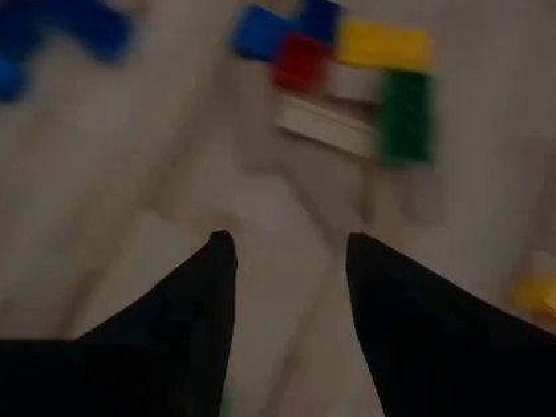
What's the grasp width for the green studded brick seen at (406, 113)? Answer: 1.4 in
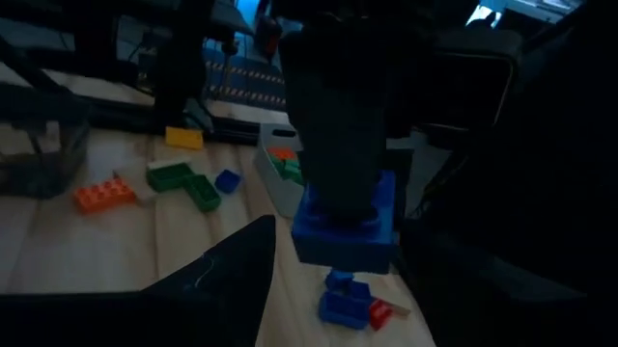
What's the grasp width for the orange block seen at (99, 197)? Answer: 1.4 in
